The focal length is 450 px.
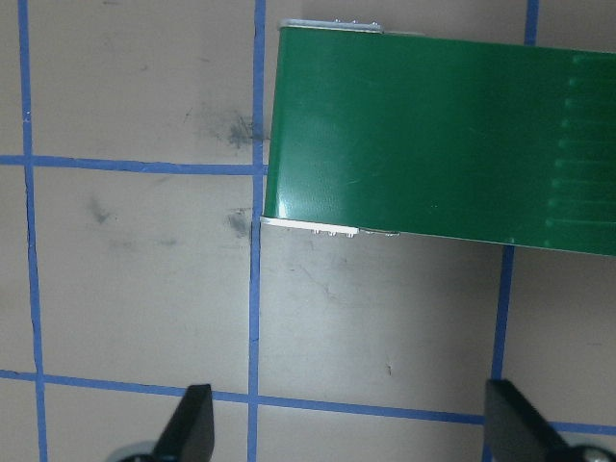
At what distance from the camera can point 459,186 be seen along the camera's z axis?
1.136 ft

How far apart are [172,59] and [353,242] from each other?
0.248 meters

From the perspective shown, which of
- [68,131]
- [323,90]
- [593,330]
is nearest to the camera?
[323,90]

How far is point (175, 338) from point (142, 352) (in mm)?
41

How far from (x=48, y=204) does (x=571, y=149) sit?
0.488 metres

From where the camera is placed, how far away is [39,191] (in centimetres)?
46.1

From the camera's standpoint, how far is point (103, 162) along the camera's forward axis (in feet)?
1.473

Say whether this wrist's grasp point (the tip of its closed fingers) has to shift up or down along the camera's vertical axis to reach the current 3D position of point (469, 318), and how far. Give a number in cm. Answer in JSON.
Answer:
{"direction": "down", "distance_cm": 2.6}

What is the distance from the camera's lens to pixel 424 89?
13.49 inches

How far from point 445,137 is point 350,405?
0.281 m

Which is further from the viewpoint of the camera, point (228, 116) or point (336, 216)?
point (228, 116)

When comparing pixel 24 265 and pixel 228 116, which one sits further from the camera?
pixel 24 265

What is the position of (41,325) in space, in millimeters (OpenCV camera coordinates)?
(-293, 103, 480)

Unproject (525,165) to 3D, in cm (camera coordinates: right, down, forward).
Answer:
(16.3, -5.0, 34.1)

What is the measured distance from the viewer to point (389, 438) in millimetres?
455

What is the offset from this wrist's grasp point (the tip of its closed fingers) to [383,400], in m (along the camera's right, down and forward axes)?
(0.060, 0.114, 0.290)

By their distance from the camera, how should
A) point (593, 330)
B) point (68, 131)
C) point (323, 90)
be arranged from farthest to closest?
point (68, 131) > point (593, 330) > point (323, 90)

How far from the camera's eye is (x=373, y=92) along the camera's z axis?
0.347 m

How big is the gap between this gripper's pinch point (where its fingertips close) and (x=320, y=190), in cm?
21.7

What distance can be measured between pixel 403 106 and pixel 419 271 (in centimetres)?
16.3

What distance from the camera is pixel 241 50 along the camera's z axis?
421 millimetres

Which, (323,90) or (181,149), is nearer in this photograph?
(323,90)

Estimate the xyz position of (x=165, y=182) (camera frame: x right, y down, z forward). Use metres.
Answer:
(-0.147, -0.048, 0.445)

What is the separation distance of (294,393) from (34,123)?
0.383 m

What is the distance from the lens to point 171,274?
1.498 feet

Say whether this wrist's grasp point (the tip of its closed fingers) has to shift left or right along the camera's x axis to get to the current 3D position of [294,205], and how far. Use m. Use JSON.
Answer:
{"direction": "left", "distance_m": 0.027}

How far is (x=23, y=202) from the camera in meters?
0.464
